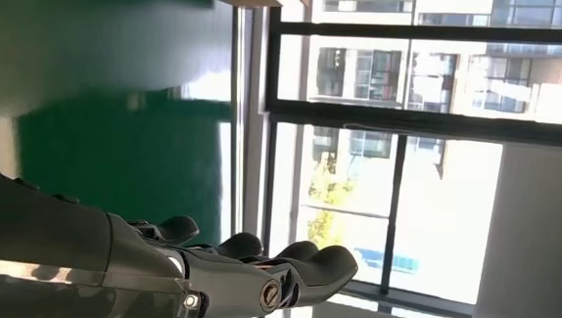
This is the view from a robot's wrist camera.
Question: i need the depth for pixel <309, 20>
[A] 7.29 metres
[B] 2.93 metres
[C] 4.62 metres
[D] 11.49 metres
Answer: B

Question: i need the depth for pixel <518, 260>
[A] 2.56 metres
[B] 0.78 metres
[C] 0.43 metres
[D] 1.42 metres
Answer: A

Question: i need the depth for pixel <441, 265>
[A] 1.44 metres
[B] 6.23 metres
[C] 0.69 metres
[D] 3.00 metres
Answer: D

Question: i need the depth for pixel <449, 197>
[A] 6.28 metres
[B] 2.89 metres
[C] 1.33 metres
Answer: B

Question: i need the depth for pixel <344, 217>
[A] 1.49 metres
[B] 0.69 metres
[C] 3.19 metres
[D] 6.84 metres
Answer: C

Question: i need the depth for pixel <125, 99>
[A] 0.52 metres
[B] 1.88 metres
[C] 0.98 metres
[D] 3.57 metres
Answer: A

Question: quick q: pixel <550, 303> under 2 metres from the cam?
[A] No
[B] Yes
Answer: A

